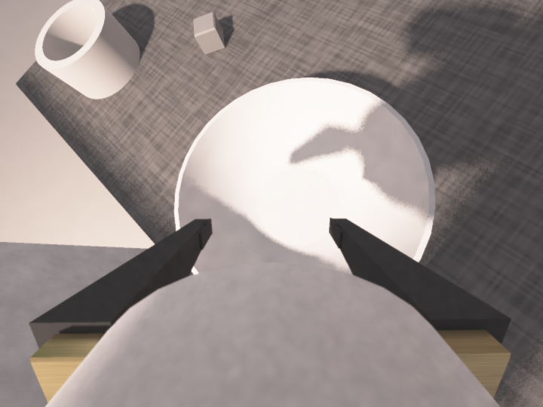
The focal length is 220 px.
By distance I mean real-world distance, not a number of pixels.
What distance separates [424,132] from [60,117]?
421 mm

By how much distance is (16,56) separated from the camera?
1.51m

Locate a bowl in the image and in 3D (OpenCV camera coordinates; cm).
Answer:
(305, 176), at (2.9, -2.3, 19.5)

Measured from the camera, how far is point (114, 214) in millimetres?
1023

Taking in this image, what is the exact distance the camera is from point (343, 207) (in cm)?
18.1

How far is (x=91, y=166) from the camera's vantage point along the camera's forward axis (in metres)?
0.26

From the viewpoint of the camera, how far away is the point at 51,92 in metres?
0.31

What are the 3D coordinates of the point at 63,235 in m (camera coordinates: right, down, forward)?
(-0.983, 0.152, 1.064)

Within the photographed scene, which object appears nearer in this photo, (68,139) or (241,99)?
(241,99)

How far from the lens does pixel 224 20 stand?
0.27m

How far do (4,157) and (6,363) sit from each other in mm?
1601

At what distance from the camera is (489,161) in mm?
168

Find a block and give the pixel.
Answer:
[209, 33]

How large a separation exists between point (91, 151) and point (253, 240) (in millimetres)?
233

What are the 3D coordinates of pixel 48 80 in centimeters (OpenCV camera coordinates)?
(-31.7, -17.5, 32.0)

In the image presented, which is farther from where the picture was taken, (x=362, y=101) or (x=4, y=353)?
(x=4, y=353)

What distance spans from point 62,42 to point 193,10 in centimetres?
16.5

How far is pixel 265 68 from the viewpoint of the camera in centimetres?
23.6
